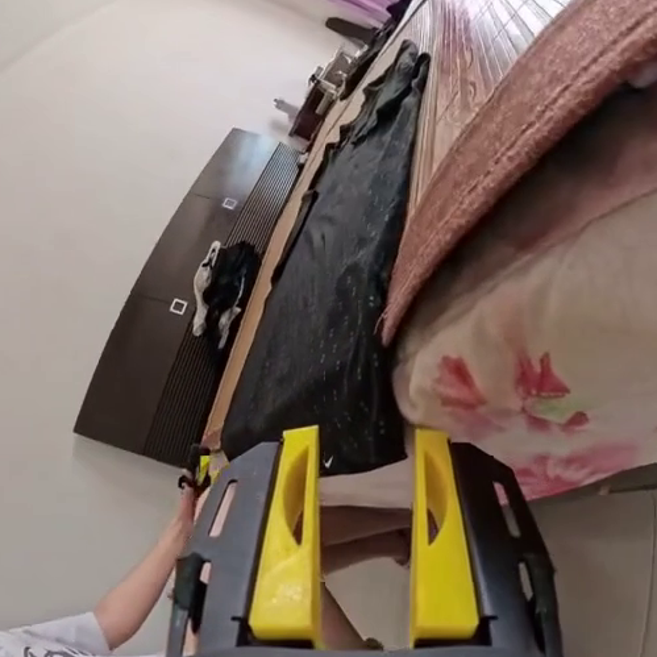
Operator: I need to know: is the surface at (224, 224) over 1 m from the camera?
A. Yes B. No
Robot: A.
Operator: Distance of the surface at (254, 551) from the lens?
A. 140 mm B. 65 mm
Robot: B.
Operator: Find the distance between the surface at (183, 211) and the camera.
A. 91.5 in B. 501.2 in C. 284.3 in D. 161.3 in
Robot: A.
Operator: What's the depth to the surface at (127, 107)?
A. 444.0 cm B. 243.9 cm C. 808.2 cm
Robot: B.
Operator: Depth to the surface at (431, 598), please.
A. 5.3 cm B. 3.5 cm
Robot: A.
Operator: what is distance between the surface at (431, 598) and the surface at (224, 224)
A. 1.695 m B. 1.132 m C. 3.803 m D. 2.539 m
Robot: D.
